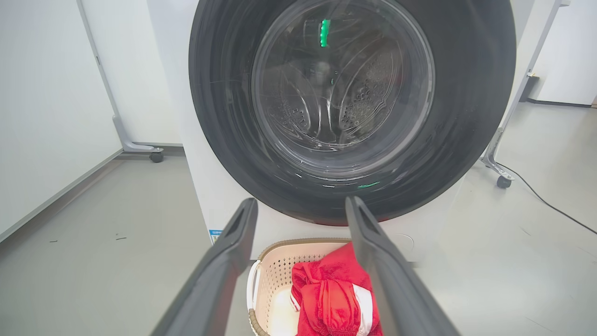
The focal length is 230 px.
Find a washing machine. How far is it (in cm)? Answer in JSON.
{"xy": [338, 94], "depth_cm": 40.1}
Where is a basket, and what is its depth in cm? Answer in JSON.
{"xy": [272, 314], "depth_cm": 47.5}
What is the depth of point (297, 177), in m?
0.42
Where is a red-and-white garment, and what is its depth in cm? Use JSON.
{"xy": [332, 297], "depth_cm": 42.0}
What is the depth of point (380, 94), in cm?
39.1
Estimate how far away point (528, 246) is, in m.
0.67
